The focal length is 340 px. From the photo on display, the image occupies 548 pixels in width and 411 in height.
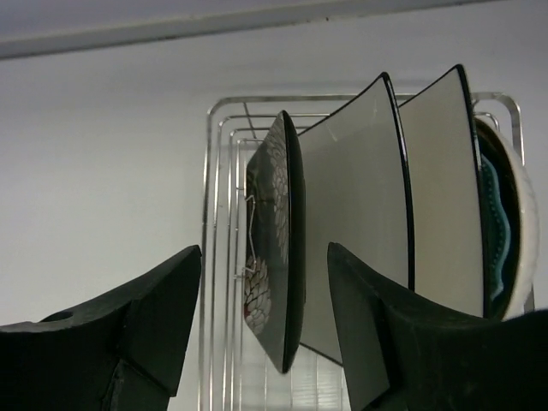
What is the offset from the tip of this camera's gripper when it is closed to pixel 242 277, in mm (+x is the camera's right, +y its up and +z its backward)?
(-36, -68, -276)

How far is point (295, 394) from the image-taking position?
406mm

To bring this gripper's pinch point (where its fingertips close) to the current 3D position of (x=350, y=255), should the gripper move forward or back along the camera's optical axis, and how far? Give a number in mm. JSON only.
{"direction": "back", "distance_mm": 25}

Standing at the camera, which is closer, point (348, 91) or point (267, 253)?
point (267, 253)

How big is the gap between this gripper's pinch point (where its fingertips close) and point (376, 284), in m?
0.064

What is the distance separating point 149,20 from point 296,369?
0.514 m

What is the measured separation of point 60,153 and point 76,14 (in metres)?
0.193

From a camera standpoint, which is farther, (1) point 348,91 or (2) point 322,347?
(1) point 348,91

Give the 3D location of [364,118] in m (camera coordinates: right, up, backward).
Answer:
(0.065, 0.066, -0.248)

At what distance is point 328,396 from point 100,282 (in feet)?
1.052

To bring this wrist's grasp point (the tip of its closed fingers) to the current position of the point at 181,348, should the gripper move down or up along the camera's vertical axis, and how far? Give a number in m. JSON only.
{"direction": "down", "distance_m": 0.030}

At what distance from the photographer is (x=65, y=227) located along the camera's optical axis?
0.450 metres

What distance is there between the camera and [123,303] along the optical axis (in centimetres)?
8.3

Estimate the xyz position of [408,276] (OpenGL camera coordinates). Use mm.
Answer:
(83, -43, -211)

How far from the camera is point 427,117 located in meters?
0.237

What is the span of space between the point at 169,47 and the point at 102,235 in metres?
0.277

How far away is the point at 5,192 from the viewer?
18.15 inches

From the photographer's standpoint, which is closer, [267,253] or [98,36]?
[267,253]

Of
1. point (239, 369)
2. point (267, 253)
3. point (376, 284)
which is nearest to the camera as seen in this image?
point (376, 284)

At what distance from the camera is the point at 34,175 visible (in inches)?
18.16

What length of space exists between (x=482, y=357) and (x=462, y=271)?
188mm

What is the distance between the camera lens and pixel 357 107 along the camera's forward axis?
0.256 metres

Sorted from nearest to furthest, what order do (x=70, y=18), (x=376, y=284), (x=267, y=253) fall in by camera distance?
(x=376, y=284) < (x=267, y=253) < (x=70, y=18)

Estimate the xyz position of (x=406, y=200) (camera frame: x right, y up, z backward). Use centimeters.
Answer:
(8.3, 0.5, -21.4)

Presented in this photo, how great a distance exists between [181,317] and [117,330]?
1.77 inches

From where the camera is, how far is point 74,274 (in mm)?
441

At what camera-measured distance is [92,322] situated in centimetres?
6.7
